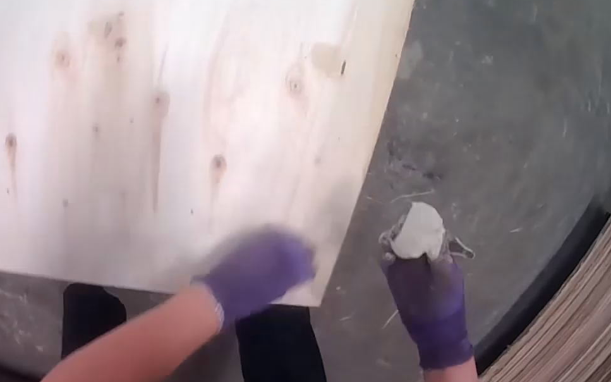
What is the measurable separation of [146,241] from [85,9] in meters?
0.285

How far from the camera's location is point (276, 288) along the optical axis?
1.447 ft

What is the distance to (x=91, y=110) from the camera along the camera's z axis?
367 mm

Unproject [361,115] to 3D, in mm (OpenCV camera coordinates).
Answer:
(66, -87, 446)

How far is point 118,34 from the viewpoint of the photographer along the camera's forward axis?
342mm

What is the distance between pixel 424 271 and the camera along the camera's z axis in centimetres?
36.9

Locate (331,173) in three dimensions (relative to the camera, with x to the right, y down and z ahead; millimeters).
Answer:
(31, -21, 470)

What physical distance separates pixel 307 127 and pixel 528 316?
1.286 meters

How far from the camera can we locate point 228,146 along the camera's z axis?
425mm

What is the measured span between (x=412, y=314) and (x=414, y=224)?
0.338 feet

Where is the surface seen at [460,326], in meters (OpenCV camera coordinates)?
(0.164, 0.131, 0.361)

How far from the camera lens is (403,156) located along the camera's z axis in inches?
33.13

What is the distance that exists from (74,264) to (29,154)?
0.161m

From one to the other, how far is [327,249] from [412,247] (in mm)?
180

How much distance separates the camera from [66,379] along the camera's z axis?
0.216 metres

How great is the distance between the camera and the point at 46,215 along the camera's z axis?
1.293ft

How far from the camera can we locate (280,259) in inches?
17.11

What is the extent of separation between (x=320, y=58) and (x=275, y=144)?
0.110m
